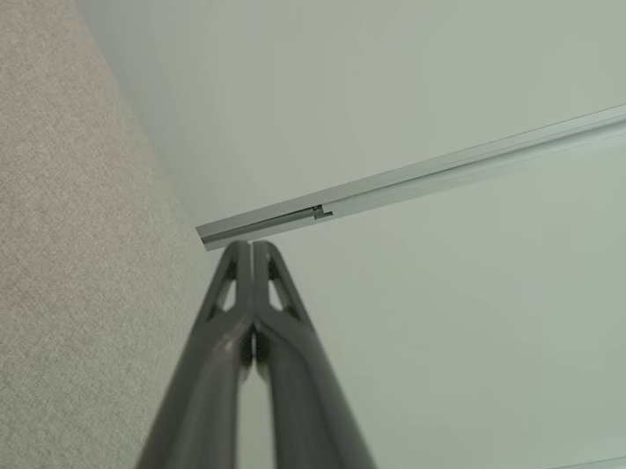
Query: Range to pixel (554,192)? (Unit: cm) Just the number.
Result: 78.1
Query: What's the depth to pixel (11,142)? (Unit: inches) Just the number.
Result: 8.1
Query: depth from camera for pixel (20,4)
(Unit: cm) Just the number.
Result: 24.1
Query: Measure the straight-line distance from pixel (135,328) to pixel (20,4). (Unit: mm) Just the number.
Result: 222
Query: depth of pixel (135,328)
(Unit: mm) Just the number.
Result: 282
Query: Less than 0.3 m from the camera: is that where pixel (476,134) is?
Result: no
